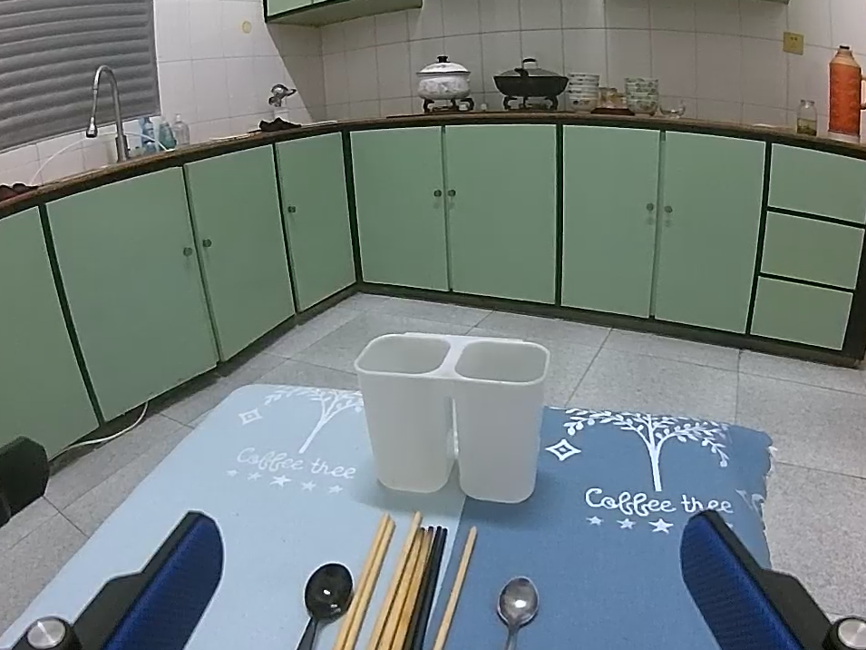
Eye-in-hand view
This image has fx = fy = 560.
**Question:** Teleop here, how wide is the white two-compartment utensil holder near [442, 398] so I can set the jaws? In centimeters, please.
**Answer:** 14.5 cm

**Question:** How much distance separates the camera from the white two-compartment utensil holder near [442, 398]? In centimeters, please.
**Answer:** 43.8 cm

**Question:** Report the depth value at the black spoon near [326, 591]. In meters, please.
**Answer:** 0.372 m

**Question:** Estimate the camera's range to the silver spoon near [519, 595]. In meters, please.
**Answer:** 0.370 m

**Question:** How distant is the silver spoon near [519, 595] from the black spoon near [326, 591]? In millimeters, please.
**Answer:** 138 mm

